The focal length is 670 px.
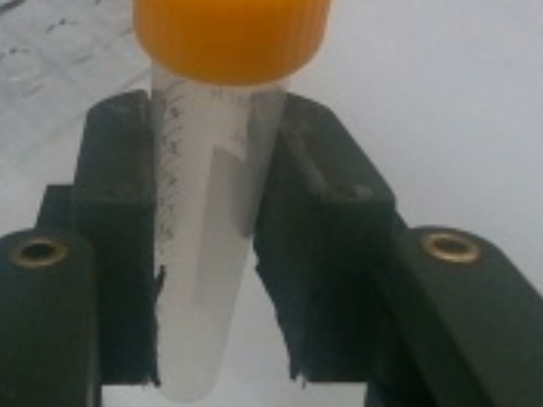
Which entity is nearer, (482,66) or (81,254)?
(81,254)

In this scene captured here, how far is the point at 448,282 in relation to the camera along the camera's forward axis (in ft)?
0.24

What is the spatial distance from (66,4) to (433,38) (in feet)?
0.54

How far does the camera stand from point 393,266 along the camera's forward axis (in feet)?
0.26

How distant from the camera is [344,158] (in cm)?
8.6

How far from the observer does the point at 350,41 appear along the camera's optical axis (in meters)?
0.30

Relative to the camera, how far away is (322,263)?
8.0 centimetres

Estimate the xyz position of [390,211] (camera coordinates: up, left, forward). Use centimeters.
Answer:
(-0.1, -1.3, 8.0)

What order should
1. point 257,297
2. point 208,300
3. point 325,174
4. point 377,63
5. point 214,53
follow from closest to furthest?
point 214,53
point 325,174
point 208,300
point 257,297
point 377,63

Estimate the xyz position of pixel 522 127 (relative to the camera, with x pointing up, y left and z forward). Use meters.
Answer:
(0.030, -0.095, 0.277)

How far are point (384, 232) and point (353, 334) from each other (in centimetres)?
1.4

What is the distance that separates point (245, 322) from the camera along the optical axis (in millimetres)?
215

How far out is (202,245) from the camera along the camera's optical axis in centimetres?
9.3

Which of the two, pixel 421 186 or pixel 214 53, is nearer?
pixel 214 53

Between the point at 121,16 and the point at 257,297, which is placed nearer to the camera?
the point at 257,297

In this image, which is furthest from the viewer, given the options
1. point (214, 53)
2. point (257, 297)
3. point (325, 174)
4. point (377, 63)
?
point (377, 63)

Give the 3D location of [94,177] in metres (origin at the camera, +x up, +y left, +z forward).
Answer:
(0.003, 0.021, 0.078)

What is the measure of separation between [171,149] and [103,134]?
0.55 inches

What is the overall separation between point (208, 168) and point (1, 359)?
3.3cm

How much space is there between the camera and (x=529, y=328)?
6.7cm

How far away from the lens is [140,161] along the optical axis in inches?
3.21

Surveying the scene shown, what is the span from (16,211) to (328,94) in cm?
13.2

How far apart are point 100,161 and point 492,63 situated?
25.1 cm
